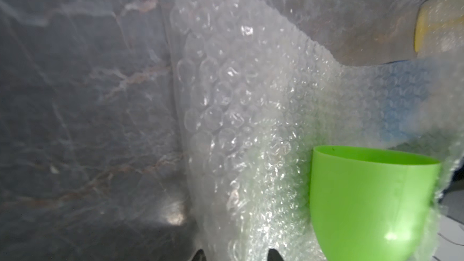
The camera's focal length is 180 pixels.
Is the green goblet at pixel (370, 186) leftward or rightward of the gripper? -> right
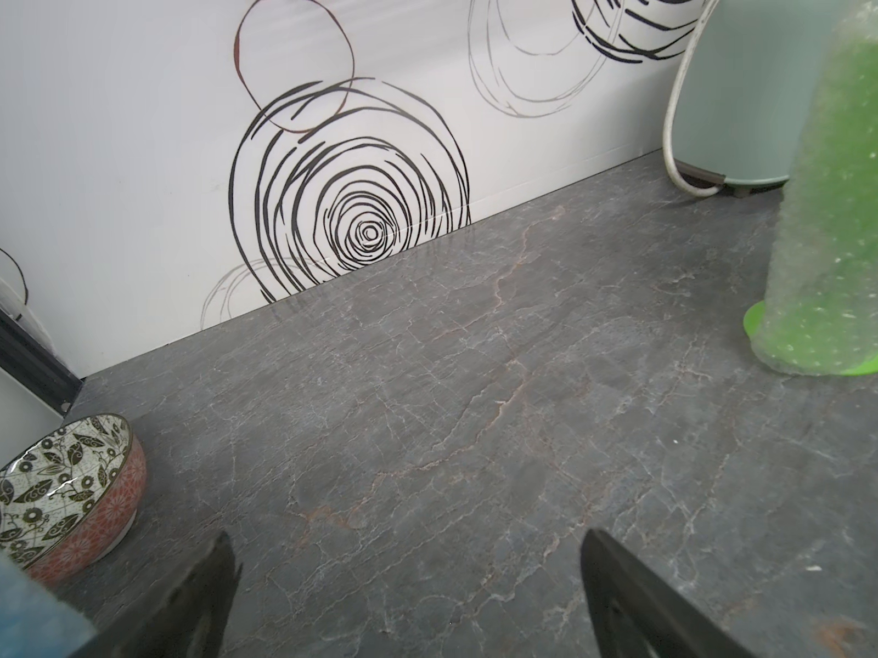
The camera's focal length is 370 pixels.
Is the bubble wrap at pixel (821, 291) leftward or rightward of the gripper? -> right
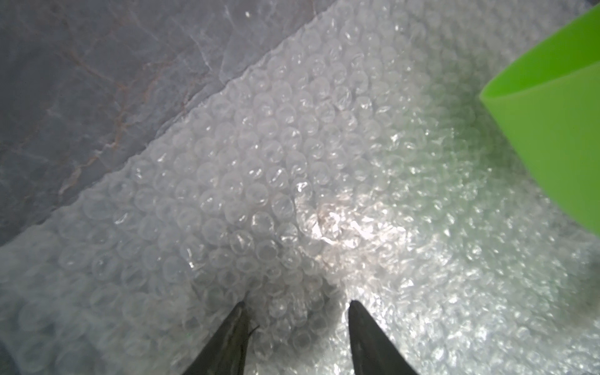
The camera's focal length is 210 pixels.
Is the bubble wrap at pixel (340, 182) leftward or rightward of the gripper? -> right
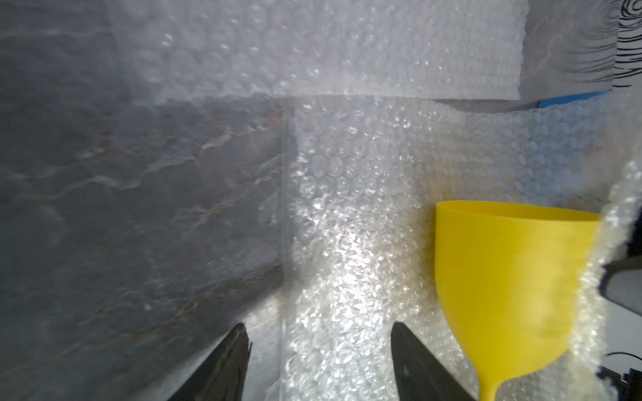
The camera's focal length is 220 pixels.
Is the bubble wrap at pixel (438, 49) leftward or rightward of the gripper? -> right
